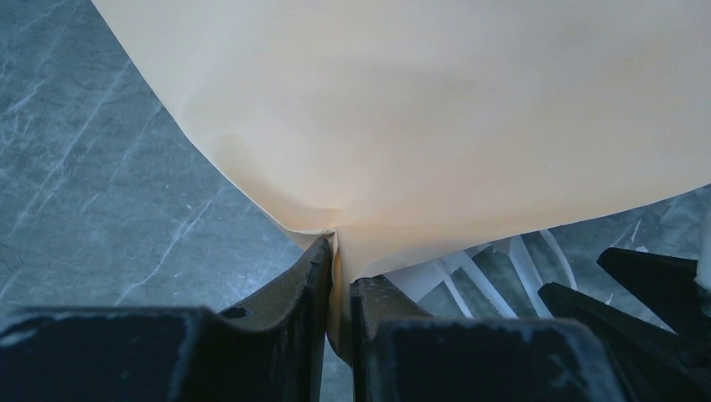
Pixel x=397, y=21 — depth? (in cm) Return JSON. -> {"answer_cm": 20.9}
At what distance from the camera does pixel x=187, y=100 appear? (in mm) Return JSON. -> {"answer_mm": 234}
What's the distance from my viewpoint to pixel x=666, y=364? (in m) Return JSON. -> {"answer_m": 0.139}
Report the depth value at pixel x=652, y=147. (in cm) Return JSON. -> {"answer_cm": 18.7}
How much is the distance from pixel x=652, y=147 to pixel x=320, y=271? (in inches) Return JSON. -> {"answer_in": 7.6}
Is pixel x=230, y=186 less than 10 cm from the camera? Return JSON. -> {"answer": false}
